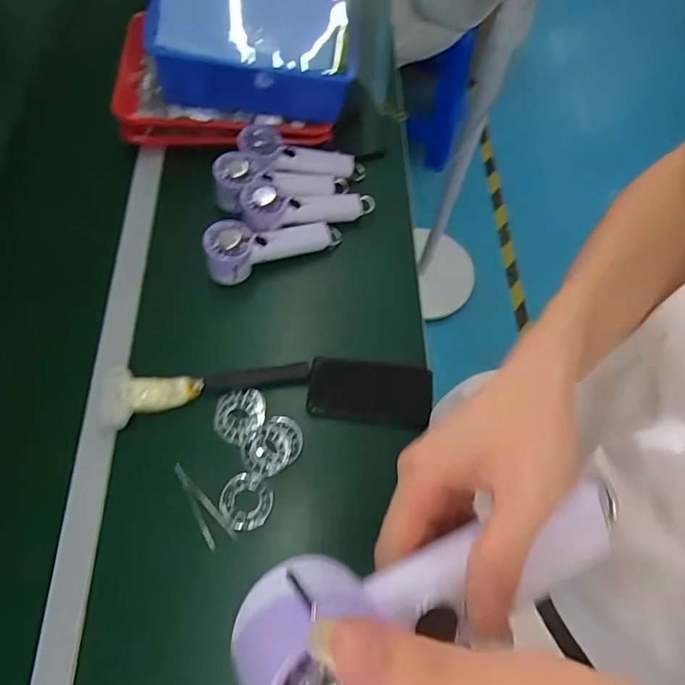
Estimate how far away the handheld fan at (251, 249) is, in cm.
68.7
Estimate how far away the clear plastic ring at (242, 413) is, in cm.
59.2
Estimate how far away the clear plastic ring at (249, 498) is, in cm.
55.4
